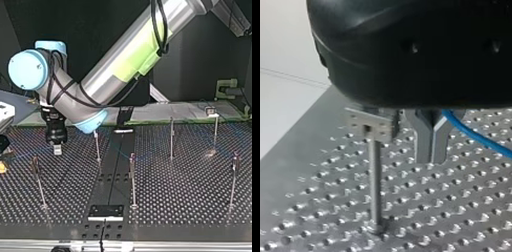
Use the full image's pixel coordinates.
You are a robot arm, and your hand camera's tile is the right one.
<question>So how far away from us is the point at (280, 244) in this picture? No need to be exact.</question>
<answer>0.29m</answer>
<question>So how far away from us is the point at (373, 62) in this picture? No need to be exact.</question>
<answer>0.08m</answer>
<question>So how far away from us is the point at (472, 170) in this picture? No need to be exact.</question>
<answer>0.35m</answer>
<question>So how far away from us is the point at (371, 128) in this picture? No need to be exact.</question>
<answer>0.23m</answer>
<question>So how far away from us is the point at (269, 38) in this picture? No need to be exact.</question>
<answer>1.58m</answer>
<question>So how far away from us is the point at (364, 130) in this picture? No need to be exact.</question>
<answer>0.23m</answer>
